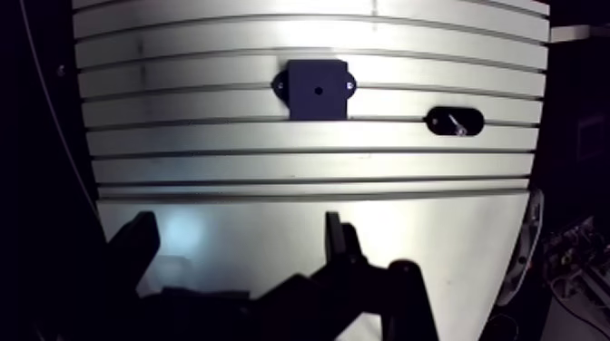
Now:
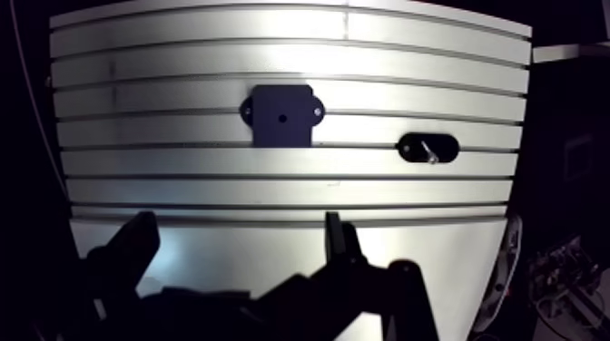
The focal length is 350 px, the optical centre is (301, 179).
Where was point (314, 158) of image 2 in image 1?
[346, 131]
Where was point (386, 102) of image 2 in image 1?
[414, 76]
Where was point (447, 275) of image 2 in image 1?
[472, 247]
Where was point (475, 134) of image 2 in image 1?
[498, 108]
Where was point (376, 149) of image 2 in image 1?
[405, 122]
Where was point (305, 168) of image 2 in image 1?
[337, 141]
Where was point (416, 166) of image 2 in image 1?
[443, 139]
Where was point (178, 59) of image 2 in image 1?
[209, 35]
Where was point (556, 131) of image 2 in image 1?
[569, 111]
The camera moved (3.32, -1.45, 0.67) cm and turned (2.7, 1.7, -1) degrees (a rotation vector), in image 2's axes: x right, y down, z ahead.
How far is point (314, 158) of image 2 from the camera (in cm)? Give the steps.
Match in image 1: (346, 131)
Lens distortion: small
Without the rotation = (346, 131) rotated by (-2.7, -1.7, 1) degrees = (336, 149)
Parallax in x = 336 − 314 = 22 px
Pixels from centre = 336 − 301 = 35 px
Depth = (focal length × move right − pixels from centre × move ahead) / parallax = (350 × 3.32 − 35 × 0.67) / 22 = (1162 − 23.45) / 22 = 1138.55 / 22 = 51.8 cm
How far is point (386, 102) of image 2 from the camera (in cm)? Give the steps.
Match in image 1: (414, 76)
Lens distortion: too large to triangulate
Depth ≈ 49.2 cm
